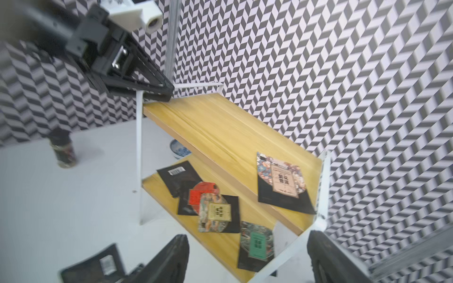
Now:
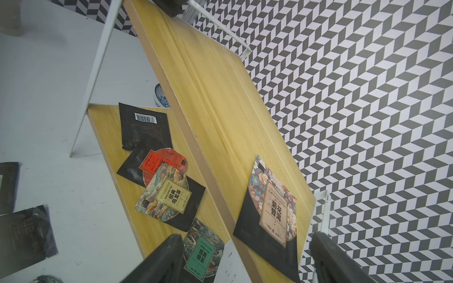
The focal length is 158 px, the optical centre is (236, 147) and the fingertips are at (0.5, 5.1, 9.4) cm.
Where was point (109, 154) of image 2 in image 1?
[167, 205]
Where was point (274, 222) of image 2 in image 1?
[284, 186]
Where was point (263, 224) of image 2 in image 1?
[276, 190]
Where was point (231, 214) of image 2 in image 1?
[253, 192]
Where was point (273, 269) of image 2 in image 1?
[294, 212]
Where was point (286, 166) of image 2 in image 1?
[284, 149]
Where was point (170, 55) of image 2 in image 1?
[179, 125]
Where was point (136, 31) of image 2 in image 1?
[156, 123]
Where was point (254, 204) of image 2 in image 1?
[265, 181]
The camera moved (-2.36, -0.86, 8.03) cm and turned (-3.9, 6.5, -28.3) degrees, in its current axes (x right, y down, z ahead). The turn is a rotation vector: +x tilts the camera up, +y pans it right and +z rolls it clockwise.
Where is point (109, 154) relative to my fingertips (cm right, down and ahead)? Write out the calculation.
Match in image 1: (167, 205)
Lens distortion: small, but non-square pixels can throw off triangulation
Depth ≈ 22.9 cm
Right of the camera = (x - centre x) · depth / focal length = (109 - 236) · 22.9 / 158 = -18.4 cm
Down from the camera = (y - centre y) · depth / focal length = (154 - 147) · 22.9 / 158 = 1.0 cm
From the fingertips = (right, down, depth) - fingertips = (-18.4, 1.0, 22.9) - (0.5, 5.1, 9.4) = (-18.9, -4.1, 13.5) cm
Between the fingers? no
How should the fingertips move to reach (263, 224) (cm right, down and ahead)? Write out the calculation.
Match in image 1: (276, 190)
Lens distortion: small
Corrected for the turn = (276, 190) rotated by (3.9, -6.5, 28.3) degrees = (236, 188)
Parallax in y = 188 - 224 = -36 px
Pixels from centre = 188 - 147 = 41 px
Depth = (focal length · move down - pixels from centre · move ahead) / parallax = (158 · (-0.86) - 41 · 8.03) / (-36) = (-135.88 - 329.23) / (-36) = -465.11 / (-36) = 12.9 cm
Right of the camera ≈ 2.2 cm
Down from the camera ≈ 5.8 cm
From the fingertips = (right, down, depth) - fingertips = (2.2, 5.8, 12.9) - (0.5, 5.1, 9.4) = (1.7, 0.7, 3.5) cm
Between the fingers? no
